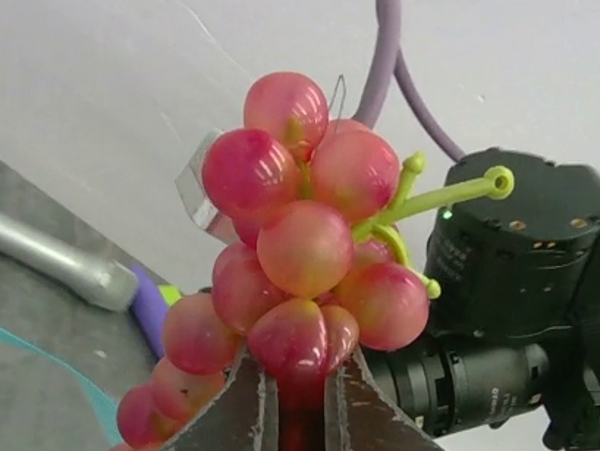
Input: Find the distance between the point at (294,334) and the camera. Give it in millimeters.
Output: 116 millimeters.
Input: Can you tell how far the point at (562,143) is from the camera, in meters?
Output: 0.630 meters.
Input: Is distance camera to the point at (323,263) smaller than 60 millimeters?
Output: No.
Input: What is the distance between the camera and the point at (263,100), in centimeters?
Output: 13.4 centimeters.
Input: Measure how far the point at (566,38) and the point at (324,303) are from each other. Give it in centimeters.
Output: 55.1 centimeters.
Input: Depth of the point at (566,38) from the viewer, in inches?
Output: 23.1 inches.
